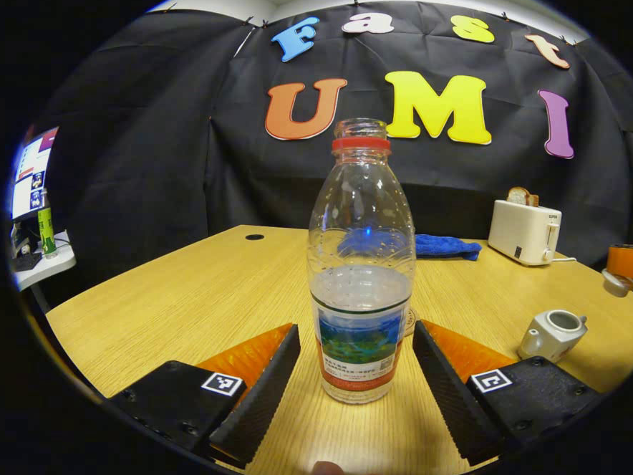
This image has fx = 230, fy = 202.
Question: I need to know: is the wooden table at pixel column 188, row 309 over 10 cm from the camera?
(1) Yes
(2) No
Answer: 1

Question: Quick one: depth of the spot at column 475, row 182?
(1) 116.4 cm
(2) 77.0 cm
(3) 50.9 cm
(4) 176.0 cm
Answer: 3

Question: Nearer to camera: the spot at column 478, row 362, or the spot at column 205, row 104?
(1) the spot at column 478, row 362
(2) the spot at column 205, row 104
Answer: 1

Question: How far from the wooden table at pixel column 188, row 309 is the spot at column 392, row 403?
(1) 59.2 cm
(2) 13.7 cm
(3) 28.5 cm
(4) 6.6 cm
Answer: 3

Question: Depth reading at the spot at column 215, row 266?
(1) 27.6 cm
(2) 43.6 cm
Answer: 2

